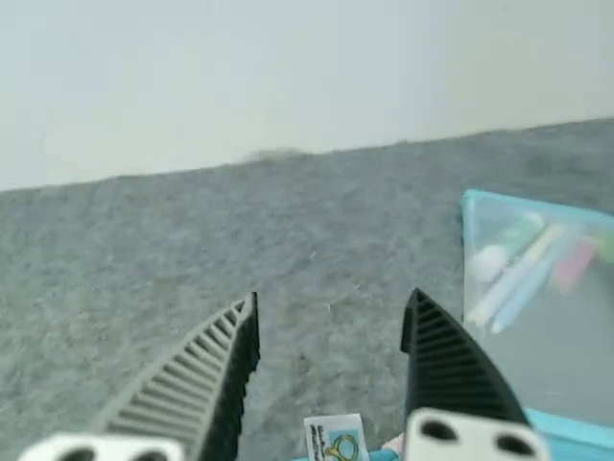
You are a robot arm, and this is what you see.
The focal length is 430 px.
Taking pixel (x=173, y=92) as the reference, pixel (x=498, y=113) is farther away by 81 millimetres.
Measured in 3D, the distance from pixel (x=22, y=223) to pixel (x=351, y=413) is 382 millimetres.
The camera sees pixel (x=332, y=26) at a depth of 432 millimetres.
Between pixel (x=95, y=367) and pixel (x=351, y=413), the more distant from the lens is pixel (x=95, y=367).
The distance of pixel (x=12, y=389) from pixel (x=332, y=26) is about 405 millimetres.
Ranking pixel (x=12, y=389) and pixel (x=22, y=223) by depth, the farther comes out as pixel (x=22, y=223).
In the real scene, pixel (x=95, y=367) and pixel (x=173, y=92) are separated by 289 millimetres, point to point.
